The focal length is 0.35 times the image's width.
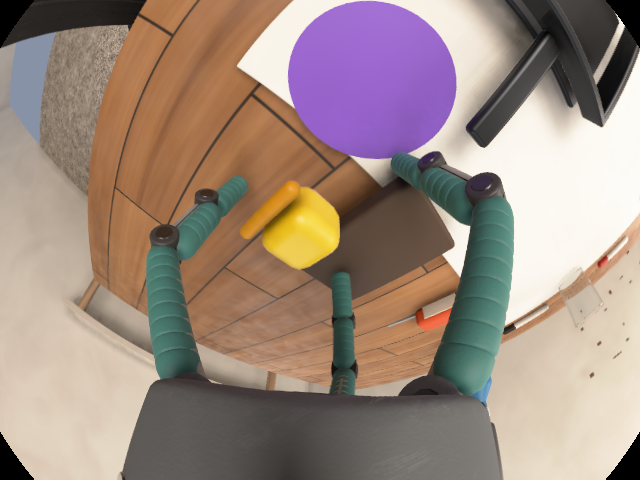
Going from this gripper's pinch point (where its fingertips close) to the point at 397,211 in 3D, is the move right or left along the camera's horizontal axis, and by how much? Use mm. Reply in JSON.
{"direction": "right", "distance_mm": 47}

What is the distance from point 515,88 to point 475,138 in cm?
4.6

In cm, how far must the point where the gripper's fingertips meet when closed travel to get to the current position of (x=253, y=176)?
6.5

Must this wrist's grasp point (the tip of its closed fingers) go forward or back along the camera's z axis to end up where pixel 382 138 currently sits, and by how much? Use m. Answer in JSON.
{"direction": "back", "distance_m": 0.029}

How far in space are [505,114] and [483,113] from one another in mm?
17

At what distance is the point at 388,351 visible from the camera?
1.323 feet

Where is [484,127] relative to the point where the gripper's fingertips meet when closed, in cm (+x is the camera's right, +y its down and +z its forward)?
(9.1, -4.7, -6.9)

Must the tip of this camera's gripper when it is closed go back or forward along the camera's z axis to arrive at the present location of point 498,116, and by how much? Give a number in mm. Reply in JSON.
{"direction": "back", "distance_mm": 76}

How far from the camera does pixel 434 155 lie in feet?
0.312

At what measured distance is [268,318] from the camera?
0.316 m

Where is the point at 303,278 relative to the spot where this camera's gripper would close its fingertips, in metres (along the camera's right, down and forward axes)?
(-0.025, 0.062, 0.079)

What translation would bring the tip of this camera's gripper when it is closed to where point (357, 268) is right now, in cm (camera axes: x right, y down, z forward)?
(2.5, 4.4, 2.3)

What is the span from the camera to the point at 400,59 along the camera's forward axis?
9.9 cm

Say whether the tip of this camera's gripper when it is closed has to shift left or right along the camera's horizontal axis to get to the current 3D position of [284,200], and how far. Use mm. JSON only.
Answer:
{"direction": "left", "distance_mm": 21}

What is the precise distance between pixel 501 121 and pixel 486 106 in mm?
14

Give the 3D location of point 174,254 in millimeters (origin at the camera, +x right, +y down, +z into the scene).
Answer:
(-62, 6, 82)

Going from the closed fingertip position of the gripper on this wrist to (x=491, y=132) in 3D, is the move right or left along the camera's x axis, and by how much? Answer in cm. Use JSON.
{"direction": "right", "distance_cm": 9.8}

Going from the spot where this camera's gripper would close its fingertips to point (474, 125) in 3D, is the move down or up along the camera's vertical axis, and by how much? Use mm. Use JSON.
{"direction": "up", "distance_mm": 48}

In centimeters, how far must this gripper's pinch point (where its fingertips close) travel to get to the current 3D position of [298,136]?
6.0

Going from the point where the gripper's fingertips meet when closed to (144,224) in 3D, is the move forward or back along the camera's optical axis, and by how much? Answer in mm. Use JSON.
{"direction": "forward", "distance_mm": 34}
